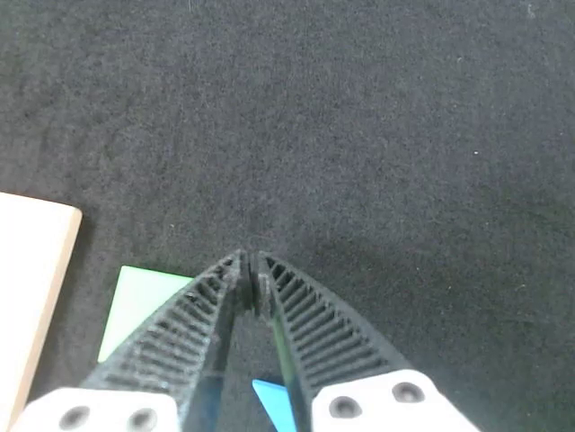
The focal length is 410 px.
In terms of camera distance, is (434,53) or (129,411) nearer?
(129,411)

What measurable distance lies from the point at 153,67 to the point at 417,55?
12.1 centimetres

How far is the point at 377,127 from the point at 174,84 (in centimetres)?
9.2

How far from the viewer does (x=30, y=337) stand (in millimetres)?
150

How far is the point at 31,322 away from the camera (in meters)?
0.152

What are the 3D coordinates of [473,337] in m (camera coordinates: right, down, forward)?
(0.076, 0.051, 0.164)

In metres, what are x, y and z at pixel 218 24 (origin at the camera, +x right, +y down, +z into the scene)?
(-0.029, -0.085, 0.189)

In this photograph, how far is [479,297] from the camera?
16.8 cm

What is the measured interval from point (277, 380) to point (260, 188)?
0.076 m

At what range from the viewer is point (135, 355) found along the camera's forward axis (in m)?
0.088

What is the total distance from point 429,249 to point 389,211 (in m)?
0.023

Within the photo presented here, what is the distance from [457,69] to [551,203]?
0.073 meters

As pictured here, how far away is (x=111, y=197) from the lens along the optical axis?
168mm

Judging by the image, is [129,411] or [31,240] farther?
[31,240]

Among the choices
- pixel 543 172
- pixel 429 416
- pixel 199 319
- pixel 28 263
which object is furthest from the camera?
pixel 543 172

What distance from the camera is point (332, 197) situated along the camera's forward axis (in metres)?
0.174

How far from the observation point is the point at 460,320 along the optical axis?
165mm

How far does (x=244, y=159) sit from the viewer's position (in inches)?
6.91

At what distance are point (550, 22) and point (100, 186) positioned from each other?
0.743 ft

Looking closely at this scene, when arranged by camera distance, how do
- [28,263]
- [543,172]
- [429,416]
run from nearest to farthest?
[429,416] → [28,263] → [543,172]

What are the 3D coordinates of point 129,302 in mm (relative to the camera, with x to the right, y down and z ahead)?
(-57, 35, 153)

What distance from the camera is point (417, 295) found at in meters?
0.166
